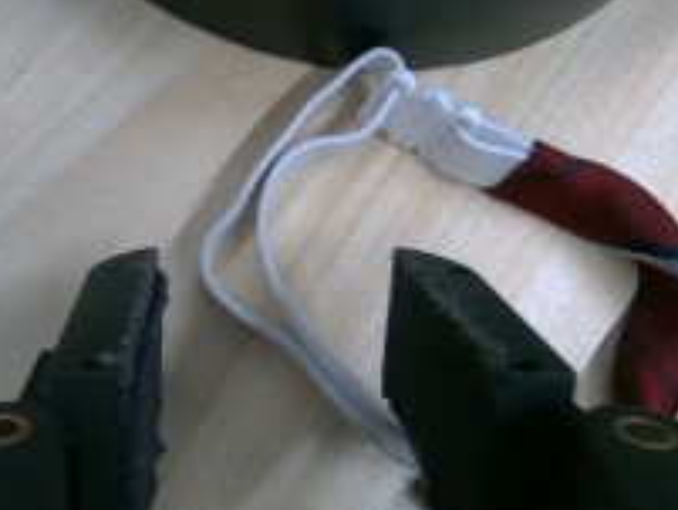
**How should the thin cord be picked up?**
Pinch it gently and lift slowly

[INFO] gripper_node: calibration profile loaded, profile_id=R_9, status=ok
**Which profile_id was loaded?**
R_9

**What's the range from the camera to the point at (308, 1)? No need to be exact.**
Around 11cm.

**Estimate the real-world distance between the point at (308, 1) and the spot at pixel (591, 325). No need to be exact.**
Around 7cm.

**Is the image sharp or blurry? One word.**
Blurry

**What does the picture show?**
Two dark gripper jaws are over a pale wood-grain surface with a white cord loop joined to a dark red fabric strap, near a dark curved object.

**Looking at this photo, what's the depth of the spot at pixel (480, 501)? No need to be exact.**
Around 8cm.

